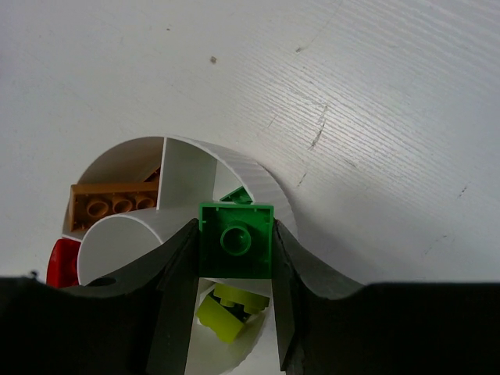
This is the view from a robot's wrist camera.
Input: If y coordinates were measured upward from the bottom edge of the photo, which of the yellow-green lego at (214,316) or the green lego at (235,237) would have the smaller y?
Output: The yellow-green lego
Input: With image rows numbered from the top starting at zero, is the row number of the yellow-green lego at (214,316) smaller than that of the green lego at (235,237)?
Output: No
